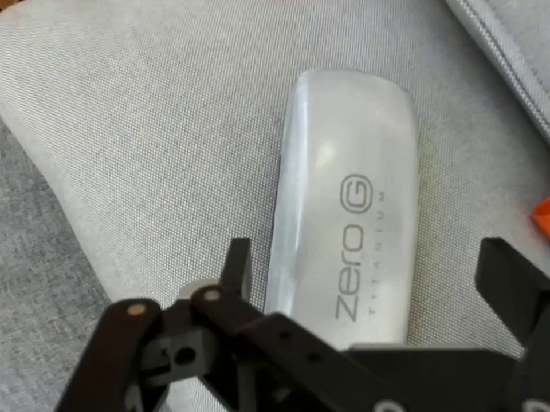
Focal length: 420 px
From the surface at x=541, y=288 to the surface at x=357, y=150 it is 8.9 cm.
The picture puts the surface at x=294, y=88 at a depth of 19.4 cm.
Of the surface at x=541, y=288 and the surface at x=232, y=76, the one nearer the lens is the surface at x=541, y=288.
